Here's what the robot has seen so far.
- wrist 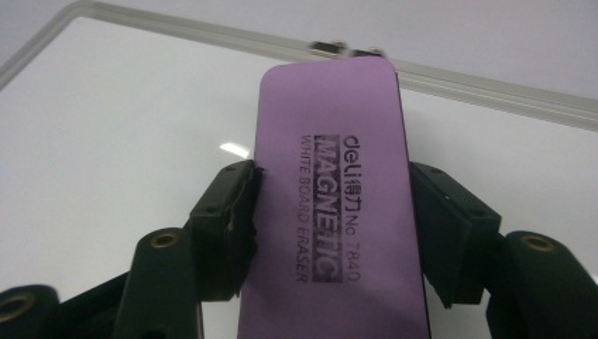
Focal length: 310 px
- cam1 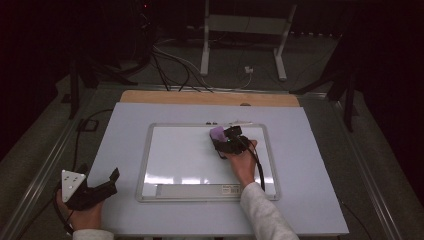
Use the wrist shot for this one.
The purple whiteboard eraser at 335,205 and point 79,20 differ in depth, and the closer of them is the purple whiteboard eraser at 335,205.
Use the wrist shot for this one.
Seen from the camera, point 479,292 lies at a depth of 7.0 cm.
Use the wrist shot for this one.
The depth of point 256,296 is 8.0 cm.
